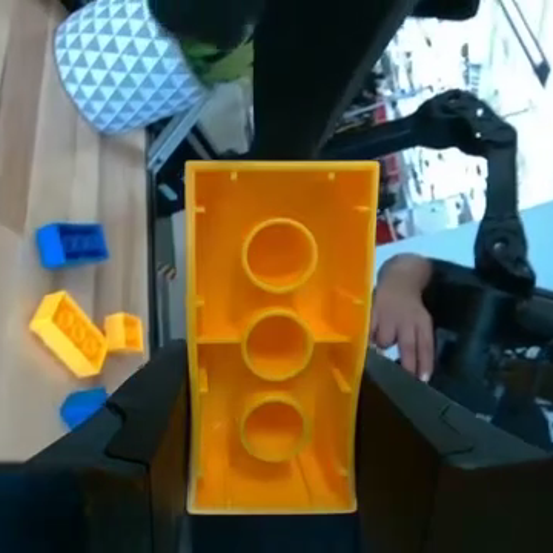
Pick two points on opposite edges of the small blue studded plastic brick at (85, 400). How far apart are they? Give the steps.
True size ≈ 3.6 cm
Edges: (63, 419), (102, 387)
Apparent size = √((102 - 63)² + (419 - 387)²) = 50 px
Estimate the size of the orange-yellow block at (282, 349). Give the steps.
True size ≈ 6.5 cm
Edges: (282, 163), (282, 512)
Apparent size = 512 - 163 = 349 px
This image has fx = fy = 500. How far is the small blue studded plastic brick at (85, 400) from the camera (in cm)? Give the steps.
Depth = focal length × true size / apparent size = 500 × 3.6 / 50 = 36.0 cm
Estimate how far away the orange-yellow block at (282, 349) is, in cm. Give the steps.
Depth = focal length × true size / apparent size = 500 × 6.5 / 349 = 9.3 cm
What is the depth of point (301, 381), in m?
0.09
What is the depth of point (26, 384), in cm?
34.9
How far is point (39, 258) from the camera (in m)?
0.39
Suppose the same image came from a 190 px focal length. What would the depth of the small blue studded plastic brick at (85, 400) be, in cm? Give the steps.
Depth = focal length × true size / apparent size = 190 × 3.6 / 50 = 13.7 cm
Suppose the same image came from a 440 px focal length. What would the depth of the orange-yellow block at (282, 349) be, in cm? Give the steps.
Depth = focal length × true size / apparent size = 440 × 6.5 / 349 = 8.2 cm
